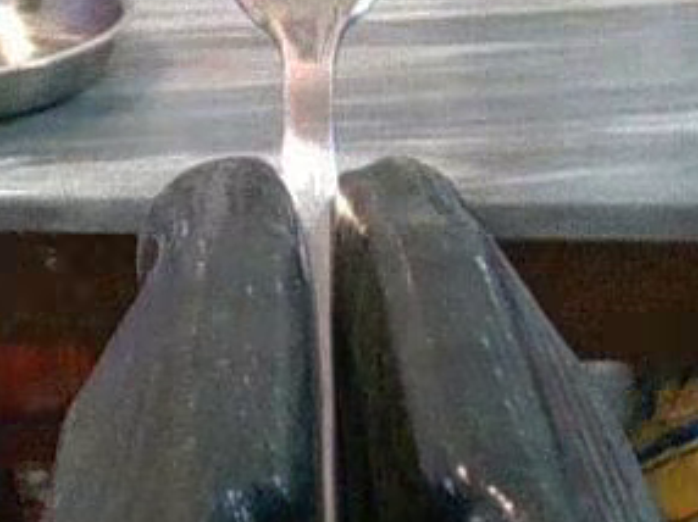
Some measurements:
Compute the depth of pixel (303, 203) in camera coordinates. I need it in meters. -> Estimated at 0.106 meters.
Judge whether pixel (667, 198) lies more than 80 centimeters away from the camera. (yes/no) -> No.
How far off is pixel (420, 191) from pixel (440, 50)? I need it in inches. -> It's about 16.0 inches.
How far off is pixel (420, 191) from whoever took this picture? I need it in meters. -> Estimated at 0.090 meters.
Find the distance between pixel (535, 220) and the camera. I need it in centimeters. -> 35.5 centimeters from the camera.
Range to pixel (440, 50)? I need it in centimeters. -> Close to 48.2 centimeters.
